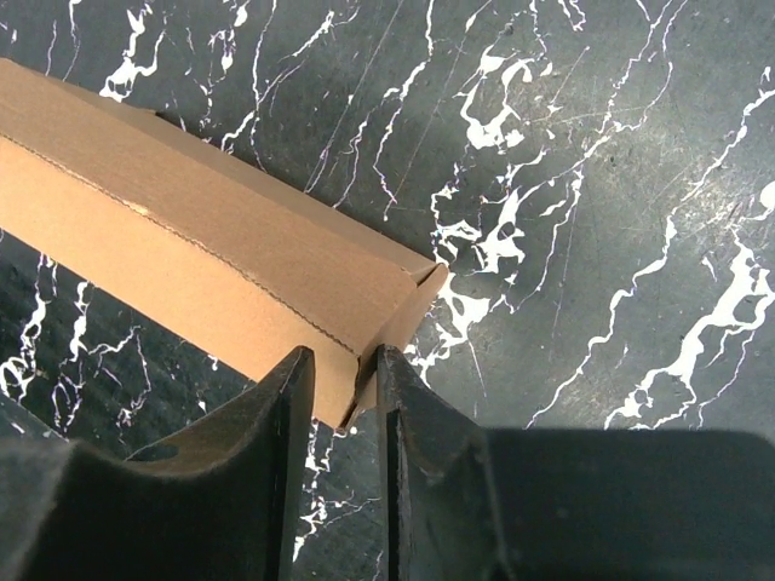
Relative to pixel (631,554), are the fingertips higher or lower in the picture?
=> higher
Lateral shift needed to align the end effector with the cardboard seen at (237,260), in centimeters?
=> 2.8 cm to the left
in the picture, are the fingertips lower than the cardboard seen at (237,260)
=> yes
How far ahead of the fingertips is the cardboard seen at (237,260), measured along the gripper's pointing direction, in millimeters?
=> 18 mm
